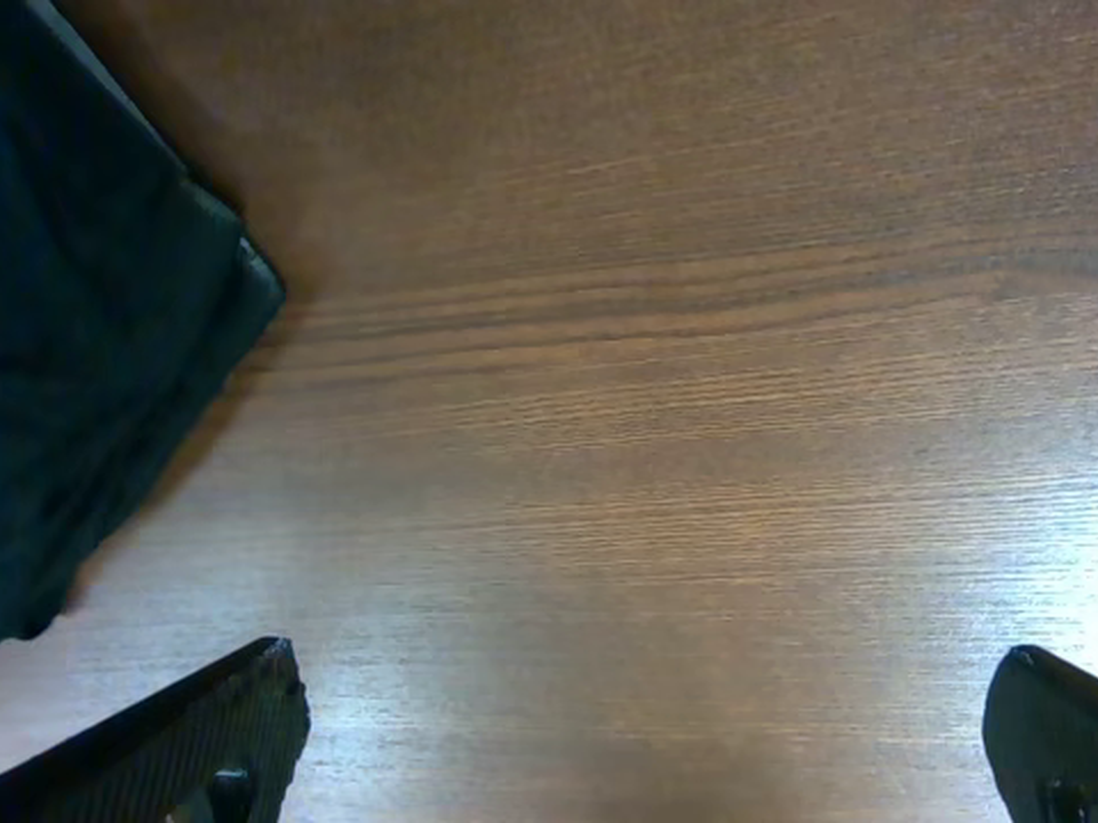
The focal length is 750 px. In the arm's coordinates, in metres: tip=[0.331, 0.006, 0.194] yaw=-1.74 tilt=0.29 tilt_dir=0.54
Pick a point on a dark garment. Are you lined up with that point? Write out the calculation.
Dark garment: at (99, 289)
Spot straight below the gripper: (750, 392)
Gap right in the picture: about -0.289 m
Gap up in the picture: about 0.038 m
Picture right, in the arm's axes = (cos(yaw), sin(yaw)) = (cos(-1.74), sin(-1.74)) = (-0.168, -0.986)
Picture up, in the arm's axes = (-sin(yaw), cos(yaw)) = (0.986, -0.168)
Move = gap right * picture right + gap up * picture up = -0.289 * (-0.168, -0.986) + 0.038 * (0.986, -0.168) = (0.086, 0.279) m
Goal = tip + move = (0.331, 0.006) + (0.086, 0.279) = (0.417, 0.285) m
Length of the move = sqrt(0.086^2 + 0.279^2) = 0.292 m
Lined up (within 0.02 m)? 0.292 >= 0.02, so no
